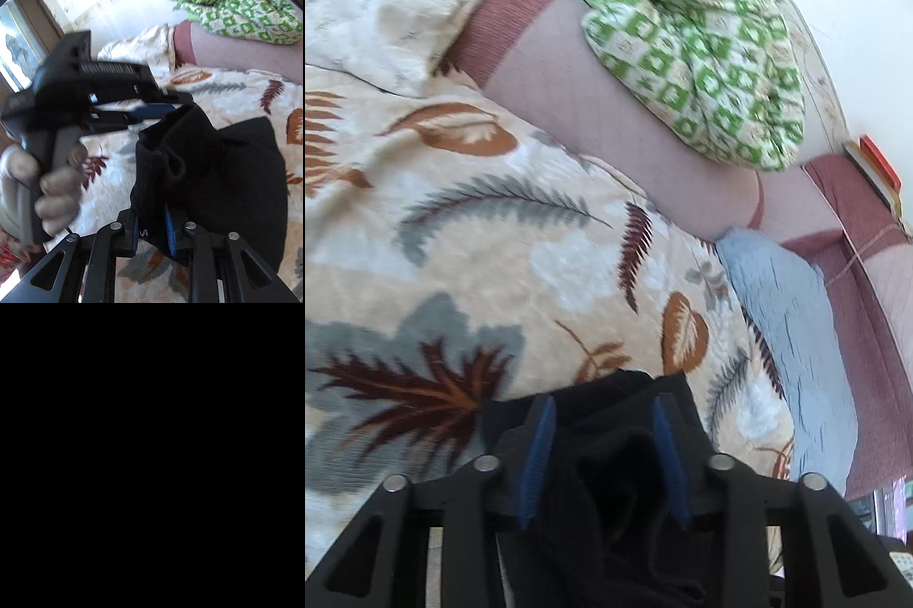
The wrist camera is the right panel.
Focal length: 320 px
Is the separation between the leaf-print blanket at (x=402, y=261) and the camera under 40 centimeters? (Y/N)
Y
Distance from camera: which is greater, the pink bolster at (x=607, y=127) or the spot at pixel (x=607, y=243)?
the pink bolster at (x=607, y=127)
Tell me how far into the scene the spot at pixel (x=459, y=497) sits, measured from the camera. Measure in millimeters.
approx. 59 millimeters
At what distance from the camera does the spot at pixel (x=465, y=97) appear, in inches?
approx. 11.7 inches
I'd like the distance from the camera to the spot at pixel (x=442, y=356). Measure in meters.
approx. 0.169 meters
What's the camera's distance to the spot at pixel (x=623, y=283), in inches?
approx. 13.9 inches
